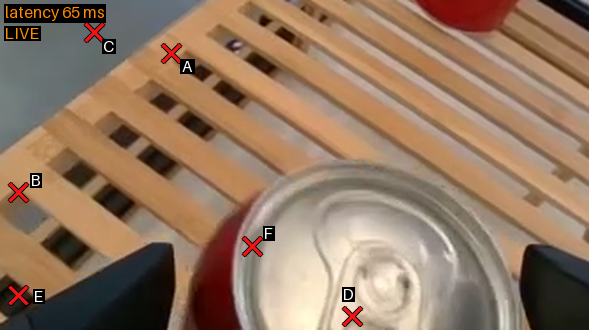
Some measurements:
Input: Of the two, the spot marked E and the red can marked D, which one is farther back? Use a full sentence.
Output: Of the spot marked E and the red can marked D, the more distant from the viewpoint is the spot marked E.
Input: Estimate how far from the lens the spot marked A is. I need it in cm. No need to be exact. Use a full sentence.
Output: The depth of the spot marked A is 28 cm.
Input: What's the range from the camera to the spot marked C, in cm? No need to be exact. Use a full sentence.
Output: Seen from the camera, the spot marked C lies at a depth of 161 cm.
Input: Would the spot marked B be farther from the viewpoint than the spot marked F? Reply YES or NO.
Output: YES
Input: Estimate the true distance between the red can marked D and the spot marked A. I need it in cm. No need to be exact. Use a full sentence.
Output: Between the red can marked D and the spot marked A, the distance is 21 cm.
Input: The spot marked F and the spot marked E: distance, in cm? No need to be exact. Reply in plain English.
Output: Straight-line distance, the spot marked F to the spot marked E: 15 cm.
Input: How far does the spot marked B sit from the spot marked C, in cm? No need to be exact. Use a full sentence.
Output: The vector from the spot marked C to the spot marked B has a length of 151 cm.
